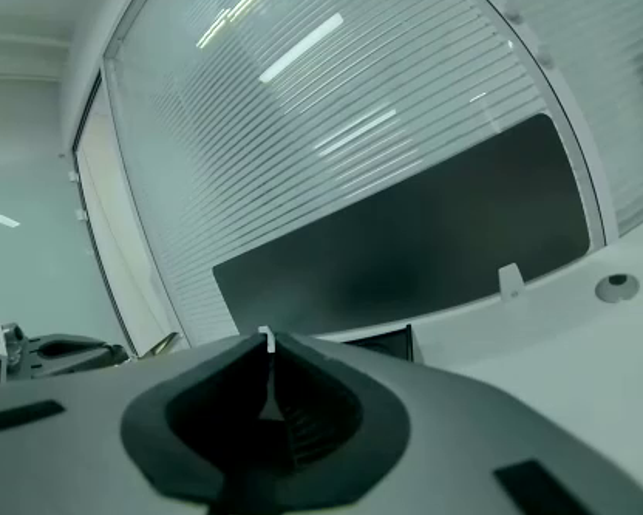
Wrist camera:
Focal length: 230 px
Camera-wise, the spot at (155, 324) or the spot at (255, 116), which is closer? The spot at (255, 116).
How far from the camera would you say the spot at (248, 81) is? 0.454 metres.
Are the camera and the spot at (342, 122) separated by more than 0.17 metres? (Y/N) Y.
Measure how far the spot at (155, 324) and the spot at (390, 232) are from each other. 1.383 metres.
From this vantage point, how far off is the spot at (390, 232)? 0.412 metres.
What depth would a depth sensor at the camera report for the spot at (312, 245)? 0.475 metres.
